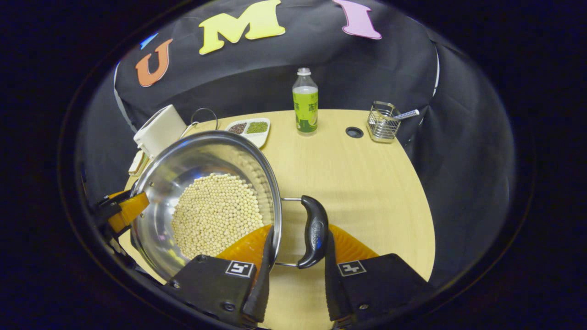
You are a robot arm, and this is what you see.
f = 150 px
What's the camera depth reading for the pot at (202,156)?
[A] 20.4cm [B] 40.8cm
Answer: [A]
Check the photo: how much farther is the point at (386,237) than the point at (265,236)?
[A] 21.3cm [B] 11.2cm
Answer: [B]
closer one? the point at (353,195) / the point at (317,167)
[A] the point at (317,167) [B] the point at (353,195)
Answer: [B]
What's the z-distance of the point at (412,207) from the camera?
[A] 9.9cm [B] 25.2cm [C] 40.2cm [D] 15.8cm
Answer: [B]
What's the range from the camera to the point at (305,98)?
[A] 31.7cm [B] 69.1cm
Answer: [A]
